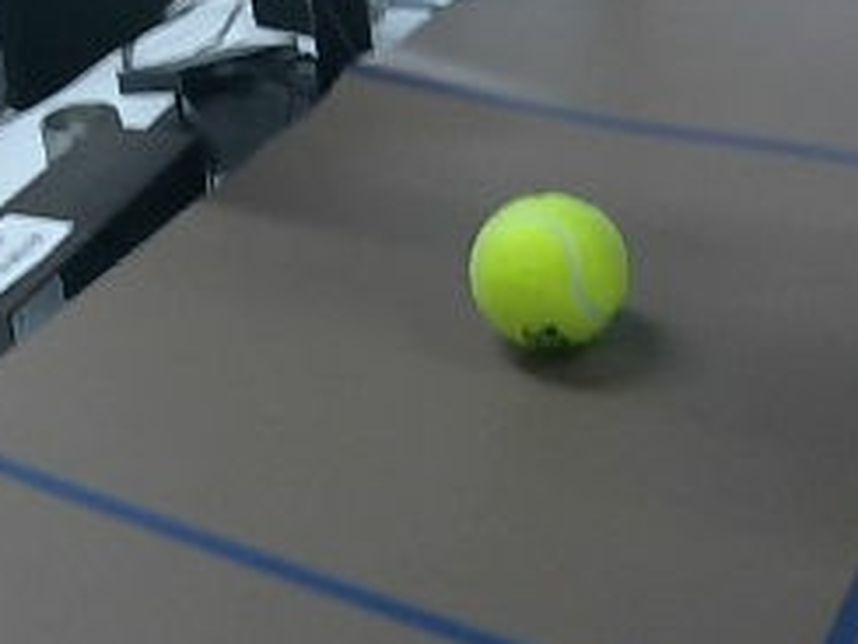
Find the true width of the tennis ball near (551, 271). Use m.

Approximately 0.068 m.

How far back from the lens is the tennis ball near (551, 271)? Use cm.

Looks like 69.7 cm.

